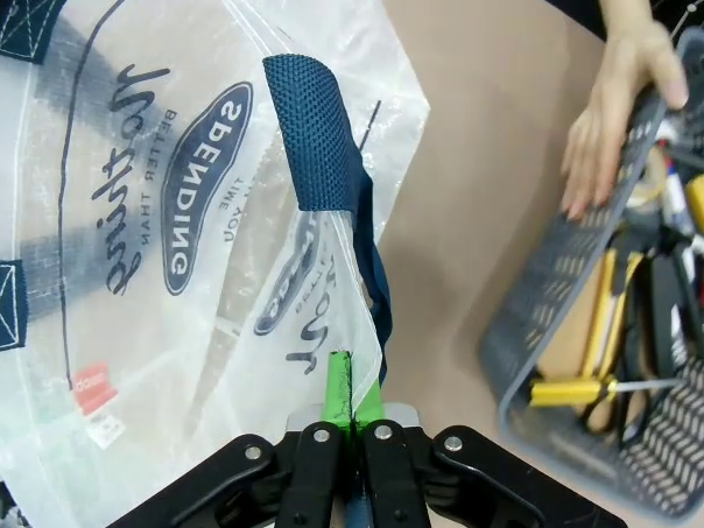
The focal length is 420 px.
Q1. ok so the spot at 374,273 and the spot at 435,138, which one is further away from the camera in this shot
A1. the spot at 435,138

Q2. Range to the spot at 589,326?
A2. about 318 mm

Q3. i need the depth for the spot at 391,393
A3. about 359 mm

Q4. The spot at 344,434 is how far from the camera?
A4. about 109 mm

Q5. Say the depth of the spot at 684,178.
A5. about 295 mm

